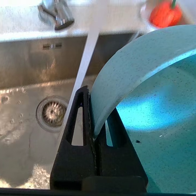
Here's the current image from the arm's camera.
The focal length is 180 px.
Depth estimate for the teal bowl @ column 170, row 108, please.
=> The depth is 19.1 centimetres.
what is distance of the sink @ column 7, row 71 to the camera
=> I'd estimate 42.5 centimetres.
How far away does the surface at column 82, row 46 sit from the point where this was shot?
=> Roughly 45.5 centimetres from the viewpoint.
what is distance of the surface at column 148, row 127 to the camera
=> 19.5 centimetres or so.
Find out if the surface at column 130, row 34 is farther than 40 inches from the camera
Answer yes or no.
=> No.
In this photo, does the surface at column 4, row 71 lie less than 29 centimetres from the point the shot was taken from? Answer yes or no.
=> No.
